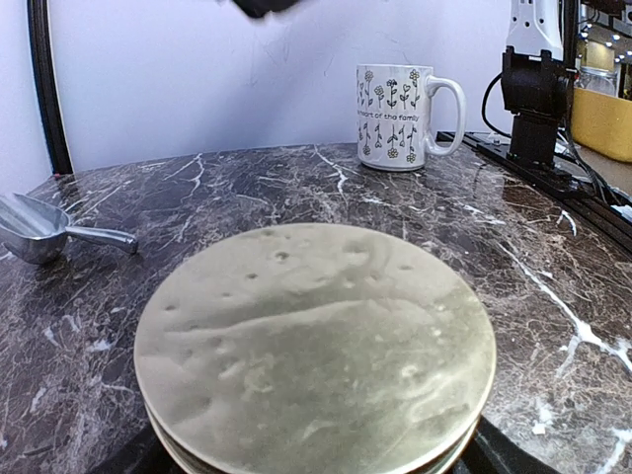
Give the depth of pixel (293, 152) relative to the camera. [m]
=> 0.460 meters
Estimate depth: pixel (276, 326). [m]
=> 0.071 meters
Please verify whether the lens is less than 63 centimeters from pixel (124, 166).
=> yes
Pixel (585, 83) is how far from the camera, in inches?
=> 19.1 inches
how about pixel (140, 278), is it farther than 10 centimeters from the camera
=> yes
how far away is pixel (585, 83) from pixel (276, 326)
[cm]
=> 78.6 centimeters
